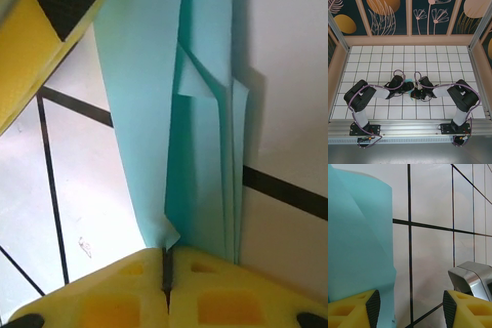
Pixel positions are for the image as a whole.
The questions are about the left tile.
1. From the wrist cam's point of view, where is the paper seen at <206, 55> relative to the gripper's aim, horizontally and vertically? No need to be exact. Reply in plain English.
To aim the arm at the paper seen at <206, 55>, jog it 1 cm right and 5 cm up.
